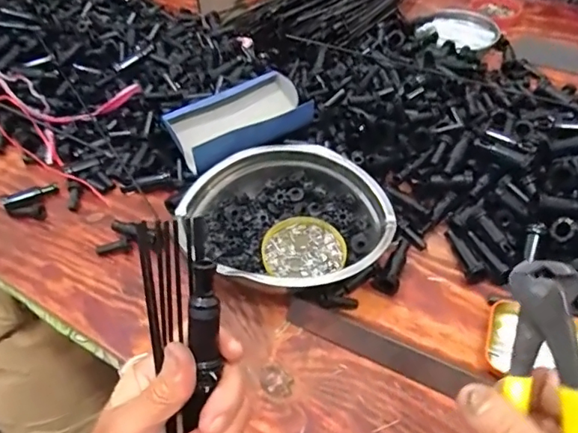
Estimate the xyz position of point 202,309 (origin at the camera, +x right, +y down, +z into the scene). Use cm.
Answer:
(-4.8, 5.2, 28.2)

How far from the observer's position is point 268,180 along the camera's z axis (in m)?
0.597

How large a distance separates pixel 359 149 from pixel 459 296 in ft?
0.675

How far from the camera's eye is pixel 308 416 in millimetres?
445

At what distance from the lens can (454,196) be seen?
0.593 meters

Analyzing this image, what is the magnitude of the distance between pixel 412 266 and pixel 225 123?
0.981 ft

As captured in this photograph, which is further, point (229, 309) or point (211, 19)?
point (211, 19)

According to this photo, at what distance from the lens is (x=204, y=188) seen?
0.571 m

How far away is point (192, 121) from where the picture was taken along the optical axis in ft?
2.121

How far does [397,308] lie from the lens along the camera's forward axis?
52.2 centimetres

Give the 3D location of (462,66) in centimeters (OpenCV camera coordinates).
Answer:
(25.9, -22.5, 78.3)

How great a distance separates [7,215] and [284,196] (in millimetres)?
349

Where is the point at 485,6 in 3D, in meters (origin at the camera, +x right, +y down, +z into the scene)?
(0.369, -0.395, 0.986)

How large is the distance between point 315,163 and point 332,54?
0.259 metres

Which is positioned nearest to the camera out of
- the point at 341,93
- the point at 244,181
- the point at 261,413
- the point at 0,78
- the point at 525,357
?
the point at 525,357

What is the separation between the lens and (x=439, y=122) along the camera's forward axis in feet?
2.074

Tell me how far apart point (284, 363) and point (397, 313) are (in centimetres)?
12.5

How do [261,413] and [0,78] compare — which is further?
[0,78]

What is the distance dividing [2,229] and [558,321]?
1.973 feet

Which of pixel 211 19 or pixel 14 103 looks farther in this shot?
pixel 211 19

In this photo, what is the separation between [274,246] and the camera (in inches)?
21.12

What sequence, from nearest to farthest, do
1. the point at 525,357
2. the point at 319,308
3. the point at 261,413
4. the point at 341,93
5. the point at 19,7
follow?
the point at 525,357
the point at 261,413
the point at 319,308
the point at 341,93
the point at 19,7

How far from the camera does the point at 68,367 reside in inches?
38.66
